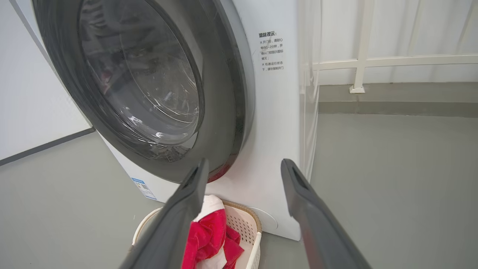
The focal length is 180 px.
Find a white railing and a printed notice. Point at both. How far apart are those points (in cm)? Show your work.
White railing: pixel (360, 62), depth ≈ 94.3 cm
Printed notice: pixel (271, 56), depth ≈ 24.5 cm
Offset in the image plane ≈ 65.6 cm
Depth offset = 94.3 - 24.5 = 69.8 cm
Straight-line distance = √(offset in the image plane² + depth offset²) = √(65.6² + 69.8²) = 95.8 cm
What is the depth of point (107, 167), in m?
1.012
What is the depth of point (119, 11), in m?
0.332
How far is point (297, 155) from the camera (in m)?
0.317
